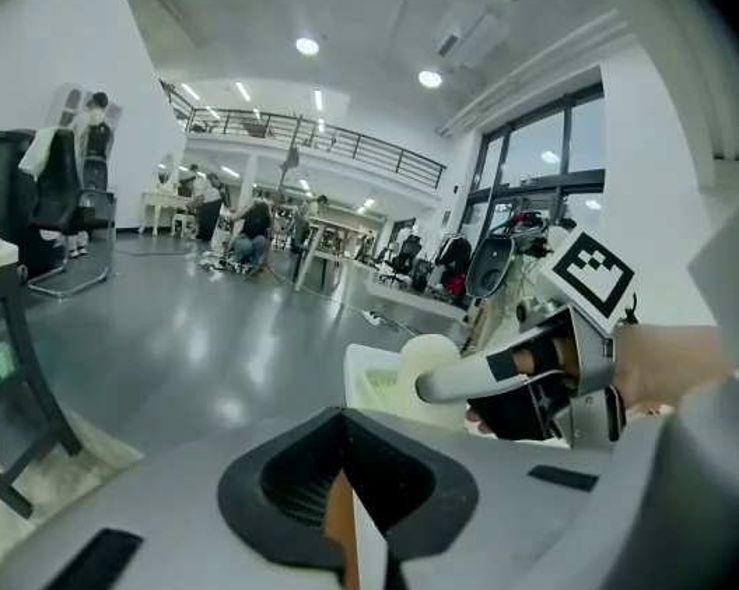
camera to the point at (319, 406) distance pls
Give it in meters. 0.810 m
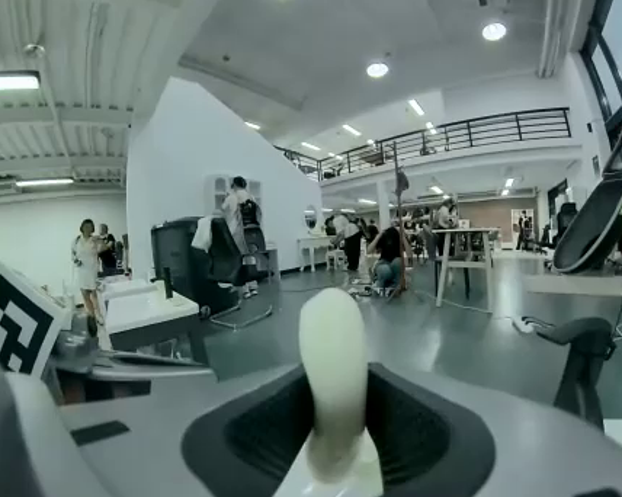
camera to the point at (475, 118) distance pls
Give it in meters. 4.208 m
